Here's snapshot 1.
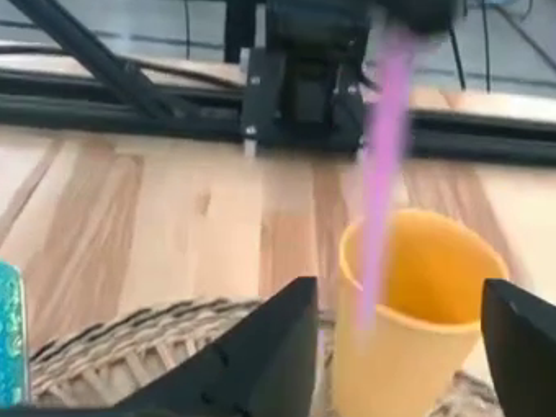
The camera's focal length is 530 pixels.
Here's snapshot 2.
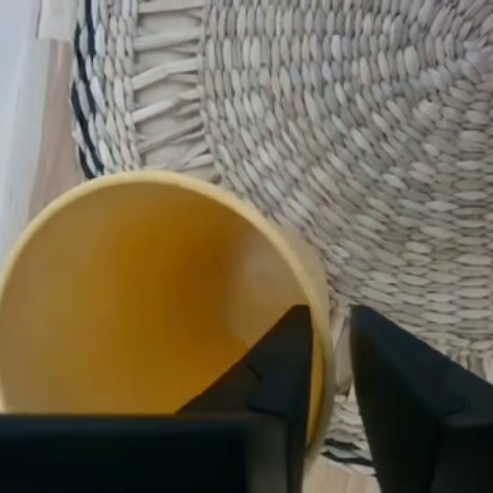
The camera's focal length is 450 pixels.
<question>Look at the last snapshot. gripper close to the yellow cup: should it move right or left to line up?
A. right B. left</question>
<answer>B</answer>
